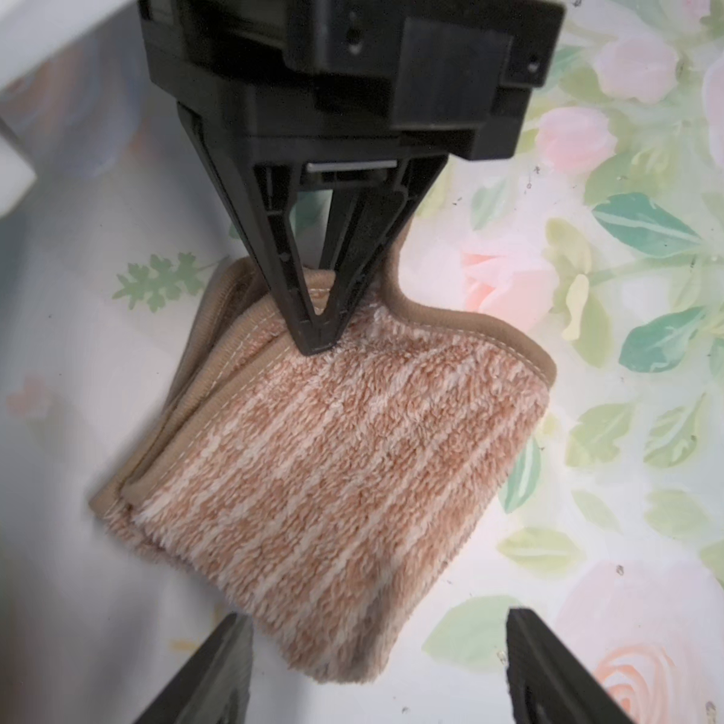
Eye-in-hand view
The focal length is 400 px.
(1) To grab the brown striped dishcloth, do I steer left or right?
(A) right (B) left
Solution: B
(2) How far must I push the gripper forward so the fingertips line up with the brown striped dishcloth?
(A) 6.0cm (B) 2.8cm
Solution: A
